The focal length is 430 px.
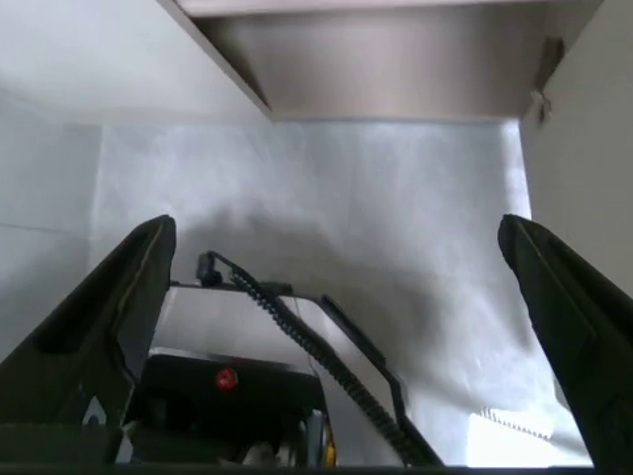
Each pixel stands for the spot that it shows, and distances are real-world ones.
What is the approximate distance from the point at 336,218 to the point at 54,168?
0.54 m

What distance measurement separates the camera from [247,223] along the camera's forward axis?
85.6 cm

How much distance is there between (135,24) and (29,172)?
48.5cm

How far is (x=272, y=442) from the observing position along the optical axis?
570 mm

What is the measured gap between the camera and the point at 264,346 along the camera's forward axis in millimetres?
571

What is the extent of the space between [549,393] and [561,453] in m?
0.10

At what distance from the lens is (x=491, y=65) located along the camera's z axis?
25.22 inches

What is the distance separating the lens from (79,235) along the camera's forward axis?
889mm

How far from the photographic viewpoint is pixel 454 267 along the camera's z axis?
76.0 centimetres

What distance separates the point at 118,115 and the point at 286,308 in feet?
1.51

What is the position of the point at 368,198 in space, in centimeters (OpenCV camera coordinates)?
(9.6, -7.2, 80.0)

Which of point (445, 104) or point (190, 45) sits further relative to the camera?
point (445, 104)

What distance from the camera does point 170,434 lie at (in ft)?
1.87

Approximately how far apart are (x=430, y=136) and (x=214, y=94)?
0.38 m

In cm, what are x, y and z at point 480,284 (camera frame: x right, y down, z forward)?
(28.2, 8.0, 74.9)

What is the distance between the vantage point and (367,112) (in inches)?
26.96

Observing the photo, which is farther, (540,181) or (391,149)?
(391,149)

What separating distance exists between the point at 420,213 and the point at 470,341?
23.9cm

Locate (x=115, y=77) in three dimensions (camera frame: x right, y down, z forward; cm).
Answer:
(-26.2, -20.9, 55.9)

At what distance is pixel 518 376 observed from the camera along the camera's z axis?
29.05 inches
